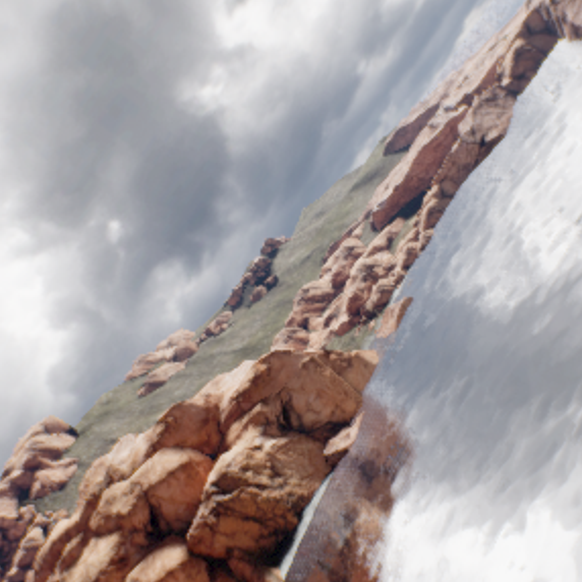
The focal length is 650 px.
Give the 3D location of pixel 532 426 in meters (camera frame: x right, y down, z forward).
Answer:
(22.34, 12.46, 58.94)

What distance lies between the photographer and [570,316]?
6507cm

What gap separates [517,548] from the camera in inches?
1962

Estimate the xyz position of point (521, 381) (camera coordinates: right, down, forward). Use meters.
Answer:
(23.98, 9.35, 66.07)

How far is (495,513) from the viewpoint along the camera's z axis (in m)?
55.6

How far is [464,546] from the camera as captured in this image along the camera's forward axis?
187 ft

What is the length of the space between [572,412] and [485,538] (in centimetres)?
1306

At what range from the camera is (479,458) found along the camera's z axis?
211 ft

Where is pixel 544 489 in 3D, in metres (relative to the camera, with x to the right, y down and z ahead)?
(20.46, 15.92, 51.35)

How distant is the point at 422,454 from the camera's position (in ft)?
256

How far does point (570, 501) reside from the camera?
156ft

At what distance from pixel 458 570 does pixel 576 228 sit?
43.3 meters

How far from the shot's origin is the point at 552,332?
2620 inches

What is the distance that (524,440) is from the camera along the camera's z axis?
58754mm

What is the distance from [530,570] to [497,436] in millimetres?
18158
